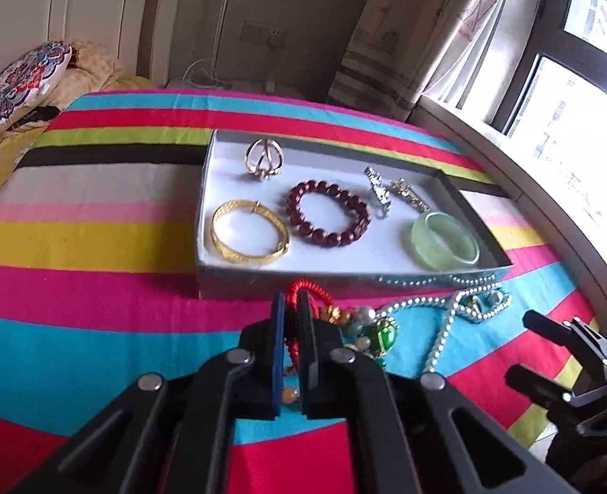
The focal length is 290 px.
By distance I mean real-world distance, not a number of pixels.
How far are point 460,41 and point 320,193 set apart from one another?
0.713 metres

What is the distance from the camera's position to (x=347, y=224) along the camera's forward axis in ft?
0.833

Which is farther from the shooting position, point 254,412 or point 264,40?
point 264,40

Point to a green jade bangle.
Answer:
(446, 240)

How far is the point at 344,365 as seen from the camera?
0.252 feet

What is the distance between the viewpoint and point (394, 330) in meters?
0.179

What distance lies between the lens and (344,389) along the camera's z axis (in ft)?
0.240

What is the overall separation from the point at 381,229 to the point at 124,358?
0.232 metres

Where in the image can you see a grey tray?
(206,184)

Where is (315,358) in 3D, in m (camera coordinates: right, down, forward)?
(0.004, 0.033, 0.081)

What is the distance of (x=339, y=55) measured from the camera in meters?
1.008

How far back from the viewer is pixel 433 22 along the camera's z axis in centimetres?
58.0

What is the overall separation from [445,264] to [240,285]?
0.180 metres

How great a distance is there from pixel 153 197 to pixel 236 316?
0.128 metres

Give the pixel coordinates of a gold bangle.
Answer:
[250, 239]

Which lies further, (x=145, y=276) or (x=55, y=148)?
(x=55, y=148)

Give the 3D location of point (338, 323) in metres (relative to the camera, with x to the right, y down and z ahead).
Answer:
(0.023, 0.049, 0.180)

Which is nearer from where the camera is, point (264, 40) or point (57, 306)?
point (57, 306)

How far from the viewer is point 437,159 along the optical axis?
47.6 centimetres

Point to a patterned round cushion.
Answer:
(20, 88)

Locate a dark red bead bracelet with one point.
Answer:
(328, 215)

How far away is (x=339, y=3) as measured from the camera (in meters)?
0.824

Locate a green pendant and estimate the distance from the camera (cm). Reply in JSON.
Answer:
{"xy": [385, 333], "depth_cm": 17.5}
